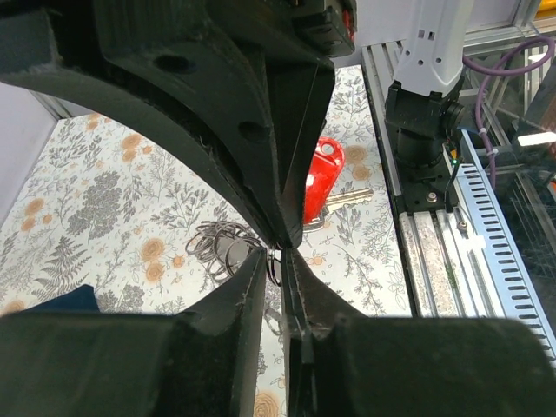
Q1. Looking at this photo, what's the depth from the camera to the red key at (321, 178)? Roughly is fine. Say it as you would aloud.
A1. sixteen centimetres

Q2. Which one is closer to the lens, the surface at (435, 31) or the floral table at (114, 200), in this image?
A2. the surface at (435, 31)

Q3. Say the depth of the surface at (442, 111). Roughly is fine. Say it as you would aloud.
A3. thirty-nine centimetres

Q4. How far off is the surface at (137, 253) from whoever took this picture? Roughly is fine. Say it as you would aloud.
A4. fifty-three centimetres

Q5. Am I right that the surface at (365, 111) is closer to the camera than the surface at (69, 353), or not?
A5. nope

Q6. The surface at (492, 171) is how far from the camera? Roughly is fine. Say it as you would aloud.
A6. forty-eight centimetres

